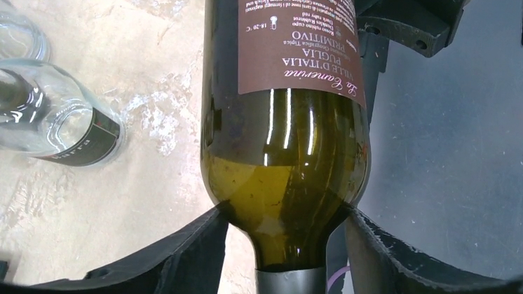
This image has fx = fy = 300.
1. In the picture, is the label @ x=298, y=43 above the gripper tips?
Yes
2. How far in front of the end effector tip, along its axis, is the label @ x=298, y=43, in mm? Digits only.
27
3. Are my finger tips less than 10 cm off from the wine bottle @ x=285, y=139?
Yes
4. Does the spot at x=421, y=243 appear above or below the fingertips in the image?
Below
